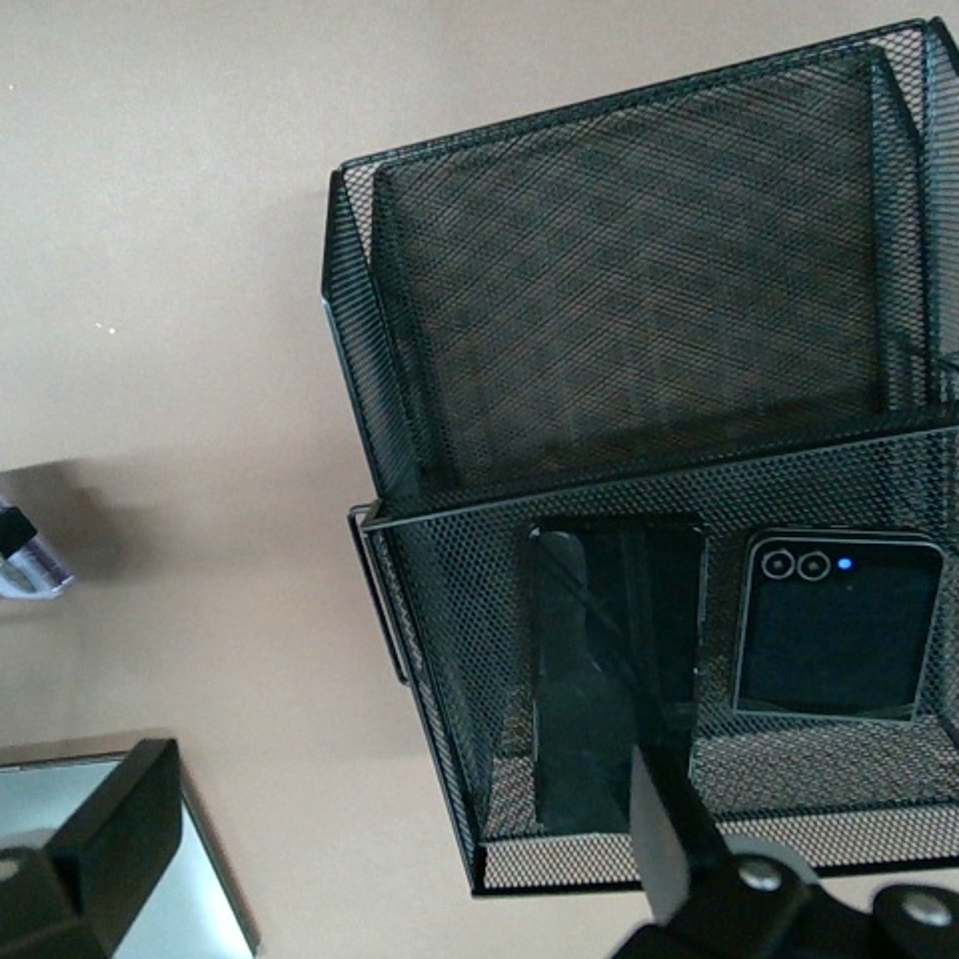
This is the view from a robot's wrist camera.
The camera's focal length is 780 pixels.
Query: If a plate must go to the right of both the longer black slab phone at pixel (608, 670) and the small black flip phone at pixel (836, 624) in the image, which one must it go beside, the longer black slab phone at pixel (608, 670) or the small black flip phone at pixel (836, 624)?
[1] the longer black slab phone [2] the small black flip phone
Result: [2]
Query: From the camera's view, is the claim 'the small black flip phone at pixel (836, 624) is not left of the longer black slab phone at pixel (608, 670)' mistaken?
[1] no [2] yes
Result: [1]
